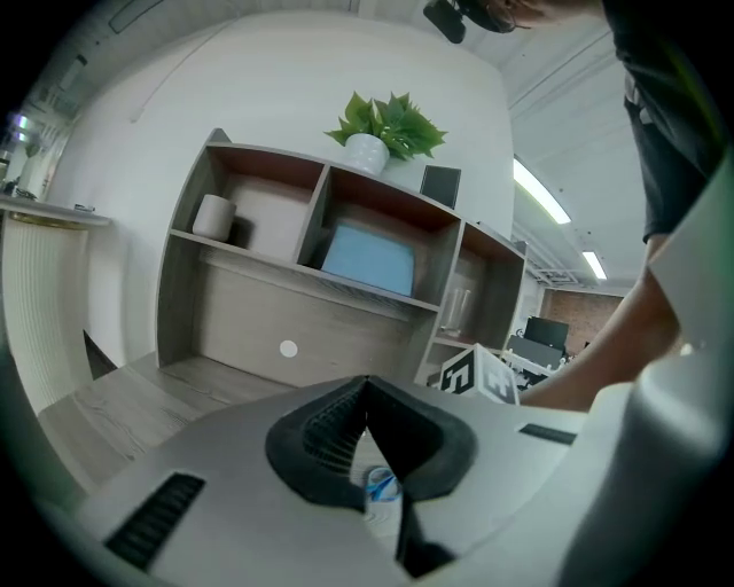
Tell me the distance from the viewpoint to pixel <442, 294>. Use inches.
13.8 in, roughly.
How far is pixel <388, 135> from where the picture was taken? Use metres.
It's roughly 0.329 m from the lens.
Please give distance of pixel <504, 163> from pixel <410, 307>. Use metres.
approx 0.735 m
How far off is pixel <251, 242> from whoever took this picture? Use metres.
Estimated at 0.397 m.
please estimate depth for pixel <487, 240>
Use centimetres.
Estimated at 37.9 cm.
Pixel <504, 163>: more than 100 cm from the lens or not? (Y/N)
N.
